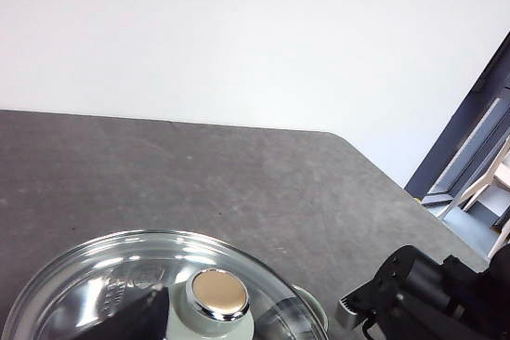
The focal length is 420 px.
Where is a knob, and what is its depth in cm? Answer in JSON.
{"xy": [219, 295], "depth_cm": 28.0}
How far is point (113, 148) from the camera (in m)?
0.710
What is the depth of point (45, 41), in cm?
65.2
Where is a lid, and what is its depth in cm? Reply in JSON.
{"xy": [81, 295], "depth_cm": 31.7}
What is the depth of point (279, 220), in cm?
73.9
